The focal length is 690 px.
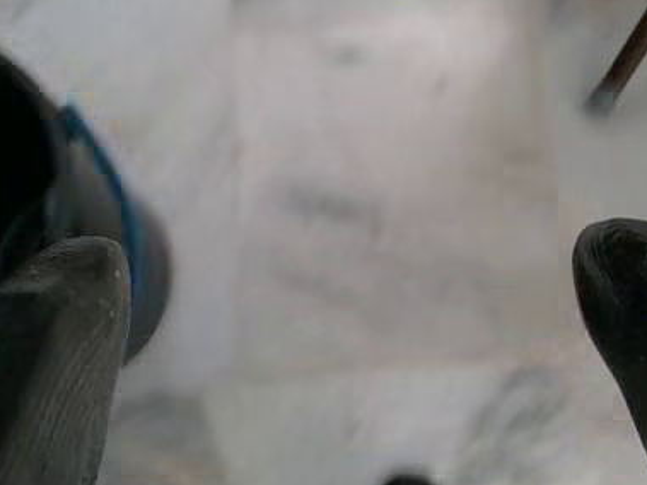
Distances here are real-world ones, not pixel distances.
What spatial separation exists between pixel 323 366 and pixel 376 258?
0.116m

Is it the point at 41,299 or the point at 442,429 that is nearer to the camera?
the point at 41,299

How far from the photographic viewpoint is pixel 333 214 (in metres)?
0.707

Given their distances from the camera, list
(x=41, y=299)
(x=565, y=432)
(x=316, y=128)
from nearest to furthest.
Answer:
(x=41, y=299) → (x=565, y=432) → (x=316, y=128)

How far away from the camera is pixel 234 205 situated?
2.386ft

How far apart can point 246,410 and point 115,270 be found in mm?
609

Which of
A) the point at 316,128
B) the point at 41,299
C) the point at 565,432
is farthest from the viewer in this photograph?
the point at 316,128

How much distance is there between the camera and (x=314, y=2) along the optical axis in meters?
0.768

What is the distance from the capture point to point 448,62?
73.0cm

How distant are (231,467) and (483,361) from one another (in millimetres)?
259

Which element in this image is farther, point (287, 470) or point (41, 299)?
point (287, 470)

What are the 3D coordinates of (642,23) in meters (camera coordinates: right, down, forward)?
(0.289, -0.199, 0.642)

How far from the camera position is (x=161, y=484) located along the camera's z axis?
675 mm

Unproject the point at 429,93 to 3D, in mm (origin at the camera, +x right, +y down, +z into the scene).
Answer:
(109, -153, 722)

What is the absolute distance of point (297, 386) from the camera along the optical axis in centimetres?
67.3

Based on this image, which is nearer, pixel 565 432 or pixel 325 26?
pixel 565 432

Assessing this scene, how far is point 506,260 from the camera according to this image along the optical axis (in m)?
0.669

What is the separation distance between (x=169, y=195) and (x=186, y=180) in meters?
0.025

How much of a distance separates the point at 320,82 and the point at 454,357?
12.47 inches

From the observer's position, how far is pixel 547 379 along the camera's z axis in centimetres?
63.9

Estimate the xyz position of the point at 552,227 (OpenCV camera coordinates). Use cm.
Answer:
(21.5, -1.3, 67.0)

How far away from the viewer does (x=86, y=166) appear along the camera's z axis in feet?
1.623

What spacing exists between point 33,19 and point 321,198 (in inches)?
17.23
